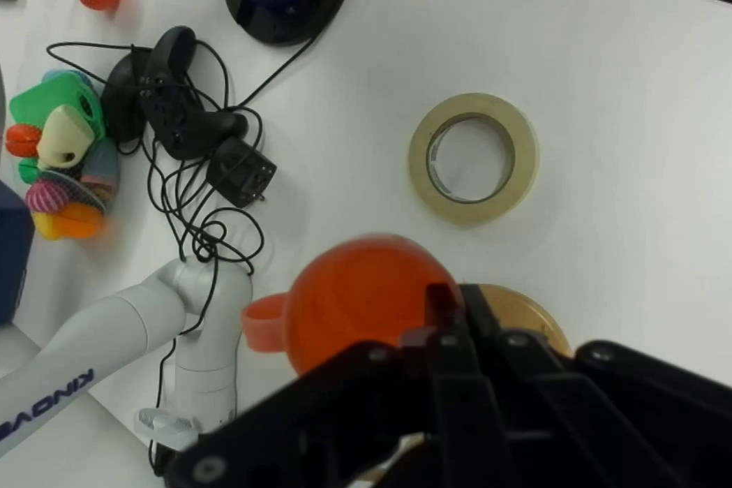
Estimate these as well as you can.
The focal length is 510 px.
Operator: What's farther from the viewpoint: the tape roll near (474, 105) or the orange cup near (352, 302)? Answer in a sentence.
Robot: It's the tape roll.
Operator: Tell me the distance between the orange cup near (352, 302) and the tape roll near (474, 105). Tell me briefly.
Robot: Around 33.1 cm.
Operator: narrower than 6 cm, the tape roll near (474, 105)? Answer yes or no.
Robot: No
